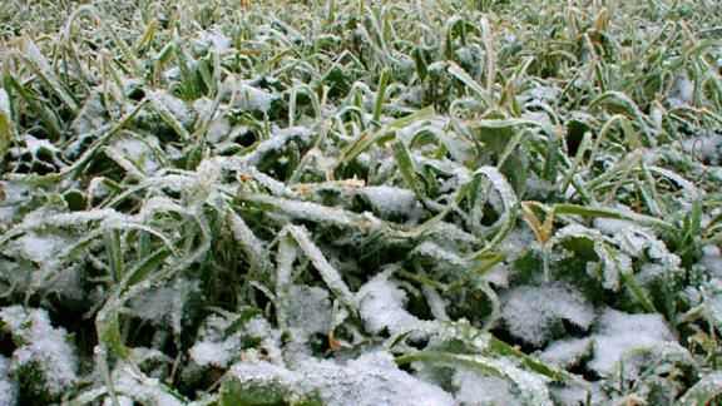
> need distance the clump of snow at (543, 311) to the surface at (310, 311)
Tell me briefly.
approx 0.141 metres
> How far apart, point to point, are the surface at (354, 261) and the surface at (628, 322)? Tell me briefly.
Looks like 0.173 metres.
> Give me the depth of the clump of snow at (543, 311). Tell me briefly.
Roughly 0.529 metres from the viewpoint.
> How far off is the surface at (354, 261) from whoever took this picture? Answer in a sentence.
I'd say 0.559 metres.
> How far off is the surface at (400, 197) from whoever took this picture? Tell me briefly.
Estimated at 0.574 metres.
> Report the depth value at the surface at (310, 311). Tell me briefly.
Estimated at 0.523 metres.
